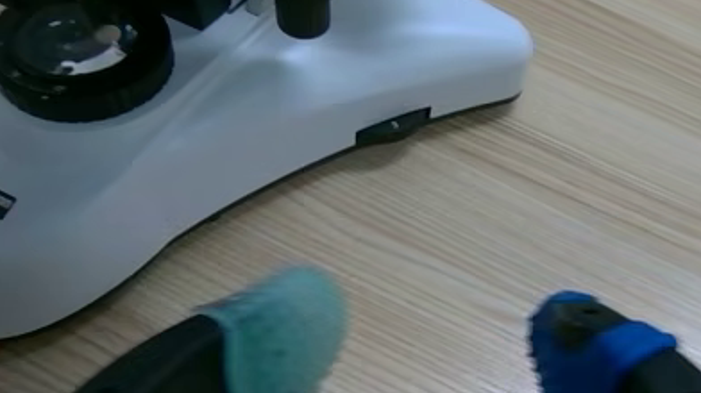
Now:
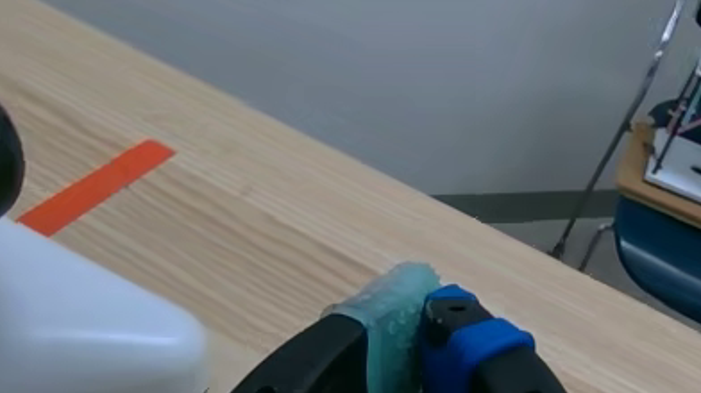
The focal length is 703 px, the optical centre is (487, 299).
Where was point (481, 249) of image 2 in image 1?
out of view
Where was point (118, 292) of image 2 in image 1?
[469, 2]
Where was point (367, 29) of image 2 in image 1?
out of view
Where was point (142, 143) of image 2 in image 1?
out of view
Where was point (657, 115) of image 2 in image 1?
out of view
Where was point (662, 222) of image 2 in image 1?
out of view
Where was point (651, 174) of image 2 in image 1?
out of view
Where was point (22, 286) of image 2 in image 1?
out of view
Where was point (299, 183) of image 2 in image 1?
out of view
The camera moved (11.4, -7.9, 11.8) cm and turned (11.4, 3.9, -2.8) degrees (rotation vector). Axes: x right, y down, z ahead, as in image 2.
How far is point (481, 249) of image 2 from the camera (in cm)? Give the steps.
Match in image 1: out of view, so can't triangulate
Depth by eye ≈ 41.0 cm
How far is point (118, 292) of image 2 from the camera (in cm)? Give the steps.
Match in image 1: (469, 2)
Lens distortion: small
Corrected for the turn = (469, 2) rotated by (-11.4, -3.9, 2.8) degrees = (434, 154)
Disparity in x = 434 - 118 = 316 px
Pixels from centre = 434 - 487 = -53 px
Depth = (focal length * move right - pixels from centre * move ahead) / disparity = (703 * 11.4 - (-53) * 11.8) / 316 = (8014.2 - (-625.4)) / 316 = 8639.6 / 316 = 27.3 cm
